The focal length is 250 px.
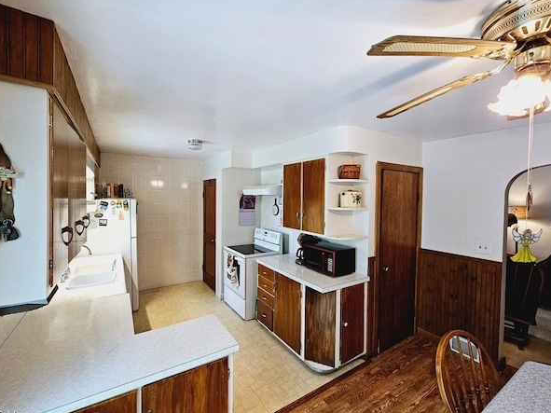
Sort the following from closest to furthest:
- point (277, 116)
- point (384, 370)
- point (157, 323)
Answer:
point (277, 116), point (384, 370), point (157, 323)

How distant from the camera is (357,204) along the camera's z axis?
97.1 inches

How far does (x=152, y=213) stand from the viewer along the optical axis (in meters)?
4.32

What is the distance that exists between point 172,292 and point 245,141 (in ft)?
9.50

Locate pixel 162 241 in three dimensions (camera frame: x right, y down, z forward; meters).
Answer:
(-1.99, 0.62, 4.42)

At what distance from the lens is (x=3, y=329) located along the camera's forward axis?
136cm

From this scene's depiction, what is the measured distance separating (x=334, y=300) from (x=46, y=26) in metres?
2.50

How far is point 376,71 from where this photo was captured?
1.28 m

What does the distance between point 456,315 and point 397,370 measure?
91cm

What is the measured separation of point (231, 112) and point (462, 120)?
1.91 meters

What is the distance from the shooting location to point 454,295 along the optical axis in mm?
2715

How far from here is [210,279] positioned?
4.49 meters

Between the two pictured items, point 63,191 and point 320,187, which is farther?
point 320,187

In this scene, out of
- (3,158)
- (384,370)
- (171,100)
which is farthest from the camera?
(384,370)

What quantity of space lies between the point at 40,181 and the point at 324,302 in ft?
7.23

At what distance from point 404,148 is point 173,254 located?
13.1 ft

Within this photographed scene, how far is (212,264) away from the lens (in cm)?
437

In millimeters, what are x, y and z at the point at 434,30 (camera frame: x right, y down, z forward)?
(616, -683, 979)

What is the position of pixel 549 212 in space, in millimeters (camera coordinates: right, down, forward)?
(4710, 94, 4390)

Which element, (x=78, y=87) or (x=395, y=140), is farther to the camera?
(x=395, y=140)

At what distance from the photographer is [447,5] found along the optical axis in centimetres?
84

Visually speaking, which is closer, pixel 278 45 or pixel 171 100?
pixel 278 45

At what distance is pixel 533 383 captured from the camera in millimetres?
1267
